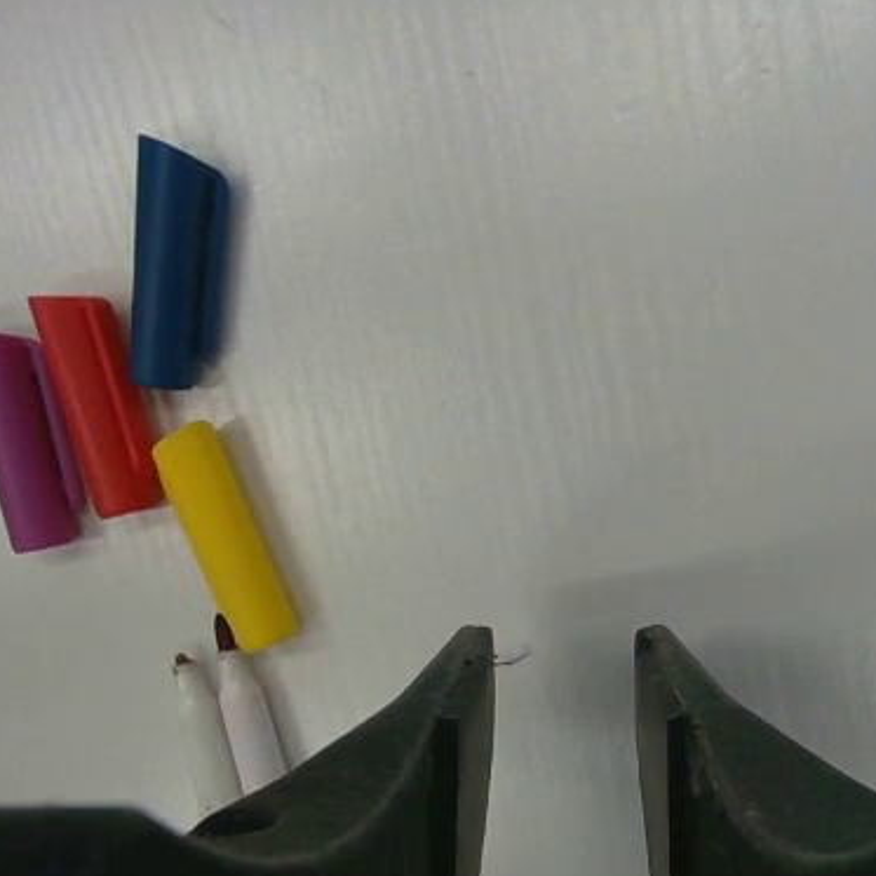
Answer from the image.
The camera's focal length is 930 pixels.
how much to nudge the hand left or right for the blue cap near column 182, row 193
a: left 2.5 in
b: right 2.5 in
a: left 2.5 in
does the tool need to go right to center on the pen near column 243, row 705
a: Yes
b: No
b: No
Determine if the end effector, advanced 4 in along its pointing direction, would still be short of the magenta cap near column 19, row 419.
a: No
b: Yes
a: No
Which side would I find the magenta cap near column 19, row 419 on relative to my fingers, left or right?
a: right
b: left
b: left
How close are the fingertips to the red cap near column 81, row 346, distance-wise?
a: 2.6 in
b: 3.9 in
b: 3.9 in
how much further forward from the fingertips to the blue cap near column 182, row 193
a: 2.4 in
b: 1.0 in
c: 1.5 in
d: 3.7 in
a: 2.4 in
